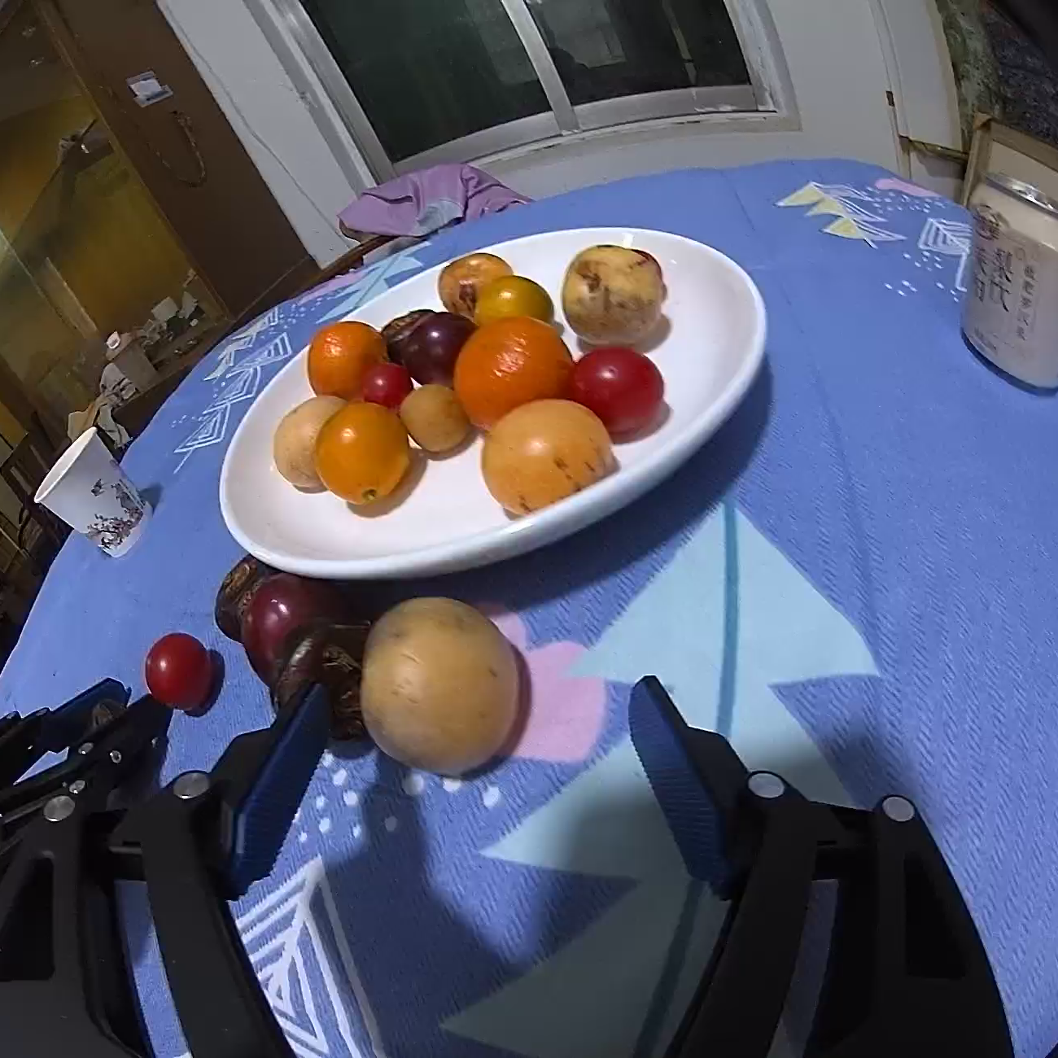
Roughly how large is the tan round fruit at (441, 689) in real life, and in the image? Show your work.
Physical size ~ 4.3 cm
Endpoints: (433, 772), (451, 599)
Size in pixels = sqrt((451 - 433)**2 + (772 - 599)**2) = 174 px
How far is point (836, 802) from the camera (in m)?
0.084
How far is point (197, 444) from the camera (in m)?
0.371
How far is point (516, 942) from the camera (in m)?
0.094
